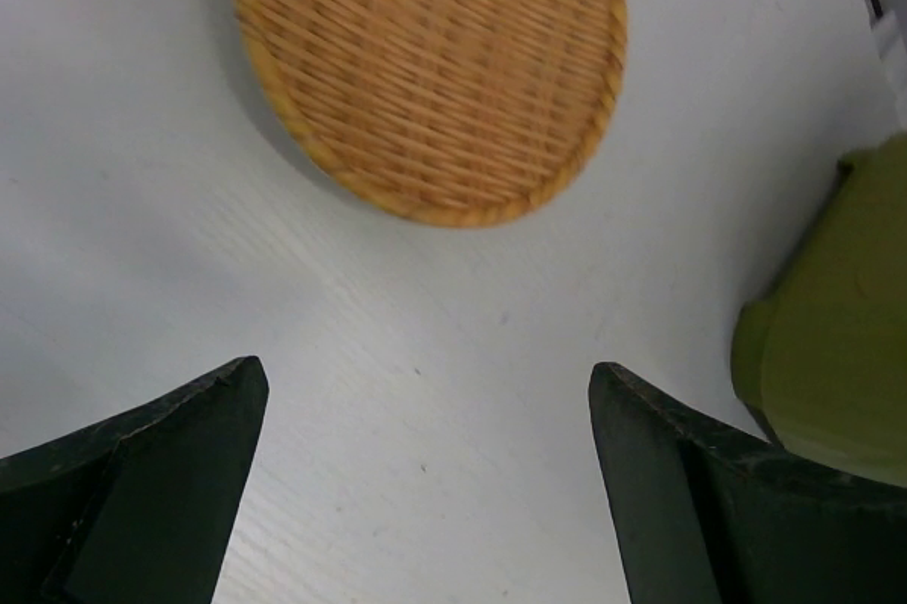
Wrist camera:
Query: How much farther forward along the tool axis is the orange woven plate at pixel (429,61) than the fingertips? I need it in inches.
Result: 5.8 inches
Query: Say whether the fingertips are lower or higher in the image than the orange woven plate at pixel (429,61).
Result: lower
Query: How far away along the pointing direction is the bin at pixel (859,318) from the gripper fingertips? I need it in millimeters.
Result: 115 millimeters
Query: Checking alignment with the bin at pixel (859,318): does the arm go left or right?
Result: right
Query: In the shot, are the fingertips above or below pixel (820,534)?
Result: above
